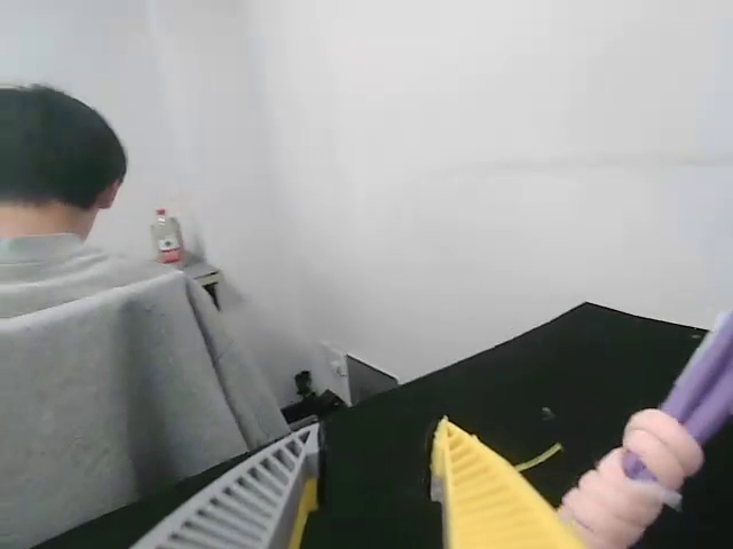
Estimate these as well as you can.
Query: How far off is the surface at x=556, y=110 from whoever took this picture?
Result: 87.6 centimeters
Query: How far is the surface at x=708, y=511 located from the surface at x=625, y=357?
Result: 21.7 centimeters
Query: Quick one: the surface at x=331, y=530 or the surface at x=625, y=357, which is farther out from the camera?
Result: the surface at x=625, y=357
